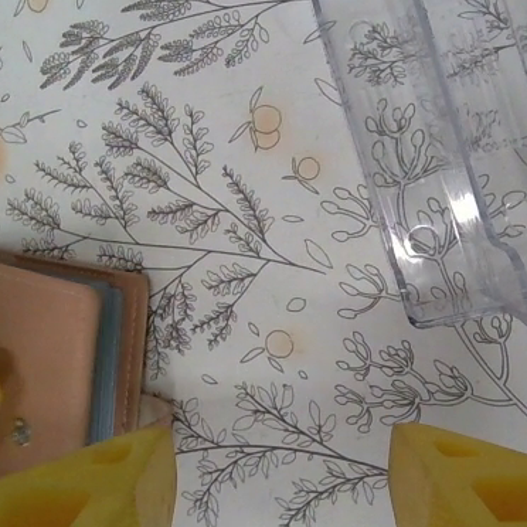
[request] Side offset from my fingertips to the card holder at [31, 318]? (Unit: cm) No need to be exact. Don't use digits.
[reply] left: eight centimetres
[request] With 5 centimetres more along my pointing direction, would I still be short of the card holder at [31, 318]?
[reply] yes
